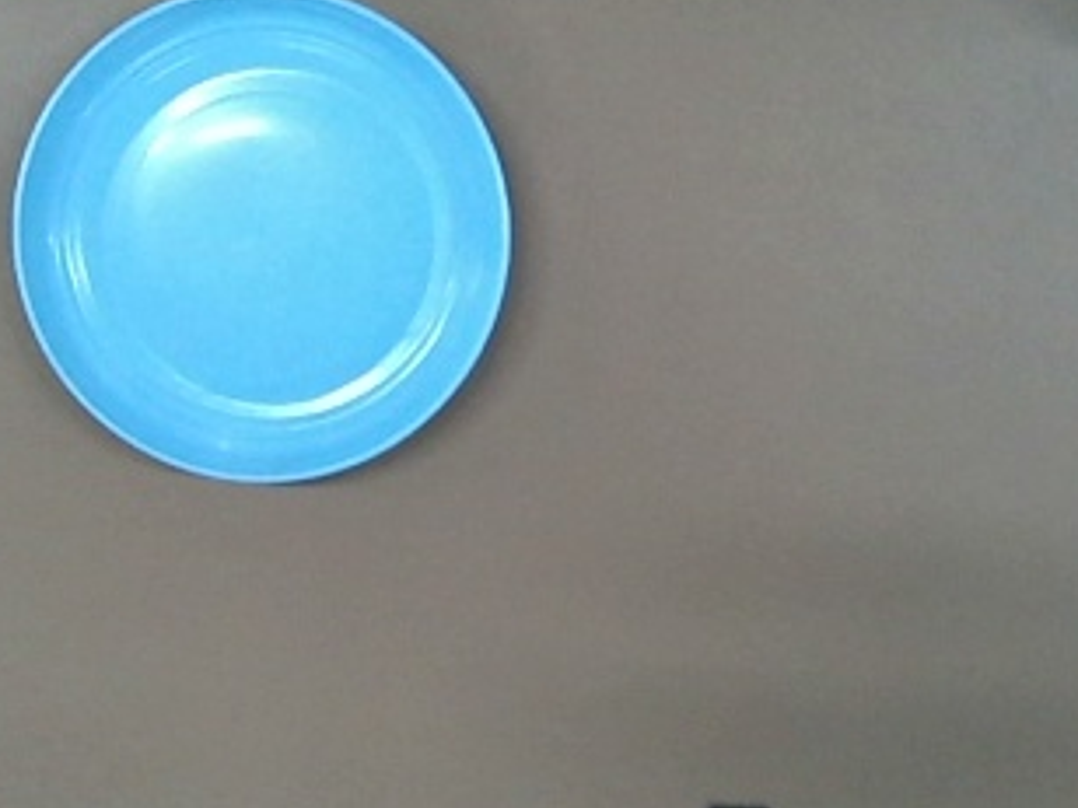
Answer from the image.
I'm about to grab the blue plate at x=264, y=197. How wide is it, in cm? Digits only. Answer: 19.9
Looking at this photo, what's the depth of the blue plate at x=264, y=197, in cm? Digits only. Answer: 55.8
